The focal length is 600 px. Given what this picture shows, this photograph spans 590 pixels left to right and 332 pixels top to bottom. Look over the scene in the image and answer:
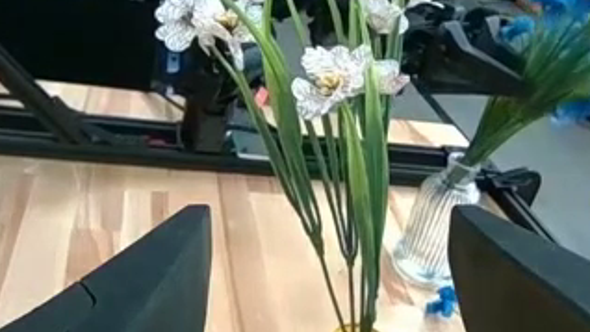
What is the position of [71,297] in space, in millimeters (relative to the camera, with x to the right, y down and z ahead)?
(-26, 15, 70)

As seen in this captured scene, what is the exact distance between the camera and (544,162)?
9.719ft

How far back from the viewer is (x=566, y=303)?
0.240 ft

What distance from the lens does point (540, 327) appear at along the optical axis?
7.9 centimetres

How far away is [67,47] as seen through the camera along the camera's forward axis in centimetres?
155.7

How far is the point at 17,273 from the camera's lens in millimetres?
482

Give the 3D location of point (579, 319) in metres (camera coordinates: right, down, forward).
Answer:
(0.033, 0.018, 0.071)

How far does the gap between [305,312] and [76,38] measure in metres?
1.29

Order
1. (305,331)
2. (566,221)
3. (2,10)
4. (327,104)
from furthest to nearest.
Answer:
(566,221)
(2,10)
(305,331)
(327,104)

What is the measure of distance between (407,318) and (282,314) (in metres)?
0.11

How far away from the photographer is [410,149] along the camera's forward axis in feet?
2.57

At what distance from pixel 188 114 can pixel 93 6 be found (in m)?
1.05

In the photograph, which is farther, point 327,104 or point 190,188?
point 190,188

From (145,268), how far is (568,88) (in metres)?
0.40

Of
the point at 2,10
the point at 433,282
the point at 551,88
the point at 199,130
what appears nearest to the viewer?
the point at 551,88

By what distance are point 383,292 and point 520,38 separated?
257 millimetres

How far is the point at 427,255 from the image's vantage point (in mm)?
581

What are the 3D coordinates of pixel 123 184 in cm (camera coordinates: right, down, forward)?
(-17.6, 1.8, 61.6)

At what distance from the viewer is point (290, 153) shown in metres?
0.27

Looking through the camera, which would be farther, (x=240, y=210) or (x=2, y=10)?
(x=2, y=10)

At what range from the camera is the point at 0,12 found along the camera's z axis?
1.50 metres

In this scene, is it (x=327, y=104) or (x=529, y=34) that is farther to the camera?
(x=529, y=34)
